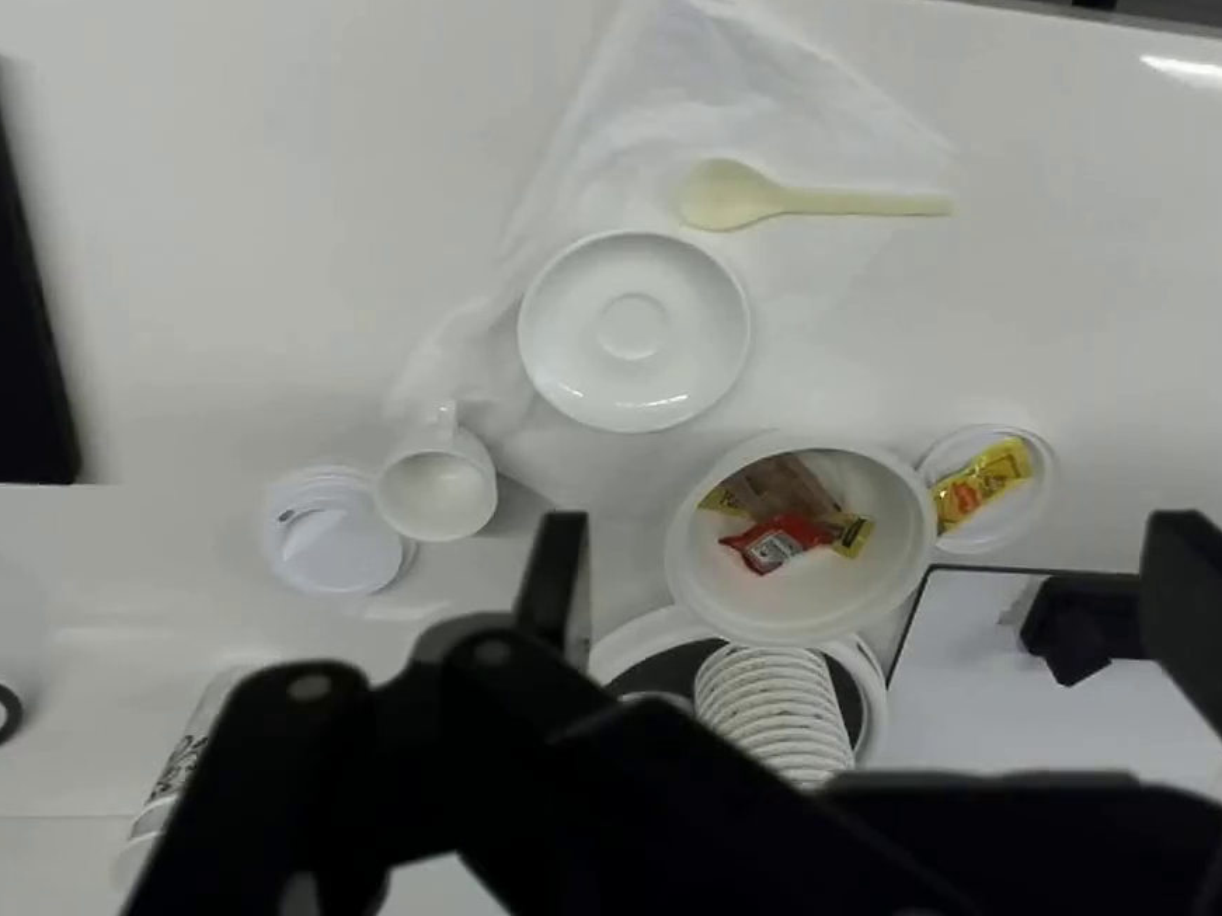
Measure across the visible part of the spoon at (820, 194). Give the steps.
Actual size ≈ 13.3 cm
Edges: (679, 194), (943, 194)
Size in the image = 943 - 679 = 264 px
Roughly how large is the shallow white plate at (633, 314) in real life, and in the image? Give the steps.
Actual size ≈ 12.0 cm
Edges: (518, 332), (749, 332)
Size in the image = 749 - 518 = 231 px
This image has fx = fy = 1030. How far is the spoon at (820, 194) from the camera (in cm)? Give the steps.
Depth = focal length * actual size / size in the image = 1030 * 13.3 / 264 = 51.9 cm
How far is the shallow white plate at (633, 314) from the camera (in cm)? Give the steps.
Depth = focal length * actual size / size in the image = 1030 * 12.0 / 231 = 53.5 cm
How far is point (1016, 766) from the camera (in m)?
0.780
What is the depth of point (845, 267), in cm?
53.6
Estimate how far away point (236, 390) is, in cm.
55.0
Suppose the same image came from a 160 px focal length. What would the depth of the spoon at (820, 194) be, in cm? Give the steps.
Depth = focal length * actual size / size in the image = 160 * 13.3 / 264 = 8.1 cm
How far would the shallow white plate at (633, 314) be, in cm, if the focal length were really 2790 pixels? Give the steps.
Depth = focal length * actual size / size in the image = 2790 * 12.0 / 231 = 144.9 cm
